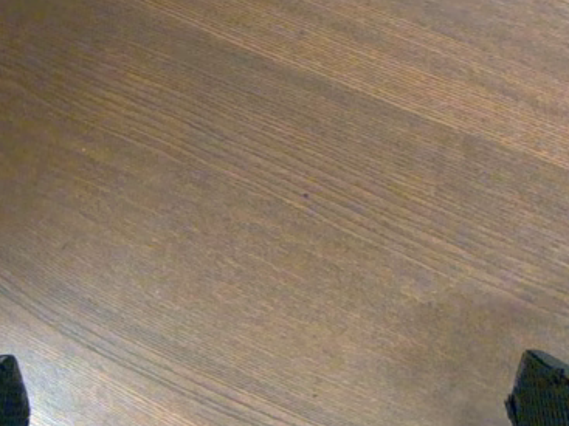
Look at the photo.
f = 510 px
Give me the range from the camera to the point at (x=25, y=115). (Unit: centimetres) approximately 42.5 cm
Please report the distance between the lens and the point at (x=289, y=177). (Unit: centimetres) approximately 39.3 cm
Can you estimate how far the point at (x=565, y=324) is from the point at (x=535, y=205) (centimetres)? approximately 8.6 cm
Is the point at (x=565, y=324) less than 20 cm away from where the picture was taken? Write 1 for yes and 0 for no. 0
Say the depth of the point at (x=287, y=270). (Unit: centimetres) approximately 38.5 cm
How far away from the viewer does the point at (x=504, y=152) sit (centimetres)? approximately 37.6 cm
